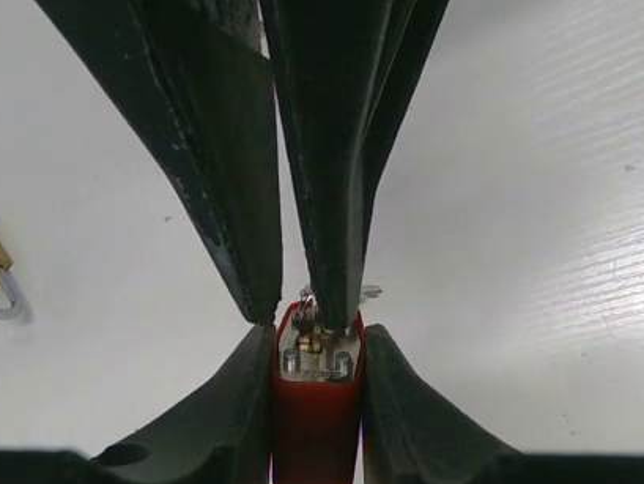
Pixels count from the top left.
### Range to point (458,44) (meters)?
0.286 meters

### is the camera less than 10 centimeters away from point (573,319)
no

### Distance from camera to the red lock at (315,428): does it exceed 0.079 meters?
yes

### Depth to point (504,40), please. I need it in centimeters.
27.7 centimeters

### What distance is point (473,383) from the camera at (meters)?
0.260 meters

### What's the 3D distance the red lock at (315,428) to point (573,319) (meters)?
0.166 meters

